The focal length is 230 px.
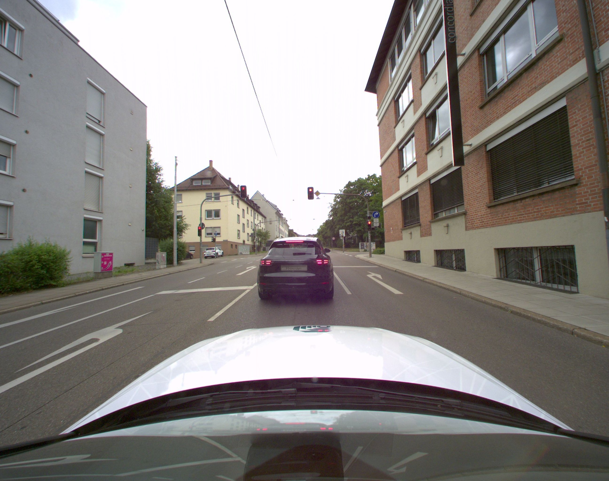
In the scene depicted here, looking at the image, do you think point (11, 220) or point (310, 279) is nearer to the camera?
point (310, 279)

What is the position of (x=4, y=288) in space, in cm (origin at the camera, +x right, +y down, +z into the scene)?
(-1034, 164, 773)

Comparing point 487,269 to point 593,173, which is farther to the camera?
point 487,269

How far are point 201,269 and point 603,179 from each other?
57.4 ft

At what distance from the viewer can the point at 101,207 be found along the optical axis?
47.1ft

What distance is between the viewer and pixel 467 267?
30.8 ft

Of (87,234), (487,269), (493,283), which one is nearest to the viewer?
(493,283)

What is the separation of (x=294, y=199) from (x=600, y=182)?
24.9 metres

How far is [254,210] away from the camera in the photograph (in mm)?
55239

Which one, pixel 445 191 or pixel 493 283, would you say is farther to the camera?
pixel 445 191

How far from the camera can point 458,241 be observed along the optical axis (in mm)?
9886

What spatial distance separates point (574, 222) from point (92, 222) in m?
21.4

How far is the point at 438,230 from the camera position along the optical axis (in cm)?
1142

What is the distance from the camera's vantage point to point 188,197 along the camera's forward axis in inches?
1494

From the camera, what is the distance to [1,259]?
7853mm

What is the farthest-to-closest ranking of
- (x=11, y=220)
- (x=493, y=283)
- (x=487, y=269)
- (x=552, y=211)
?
(x=11, y=220) → (x=487, y=269) → (x=493, y=283) → (x=552, y=211)

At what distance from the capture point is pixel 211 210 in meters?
37.9

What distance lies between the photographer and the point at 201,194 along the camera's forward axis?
38004 mm

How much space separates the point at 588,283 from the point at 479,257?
341 cm

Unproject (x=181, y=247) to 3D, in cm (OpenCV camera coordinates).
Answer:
(-1015, 68, 1811)

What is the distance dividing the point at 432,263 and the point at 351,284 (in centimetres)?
648

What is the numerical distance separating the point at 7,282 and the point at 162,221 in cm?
1259

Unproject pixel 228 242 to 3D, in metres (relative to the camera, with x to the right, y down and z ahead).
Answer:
(-13.22, 0.57, 37.77)
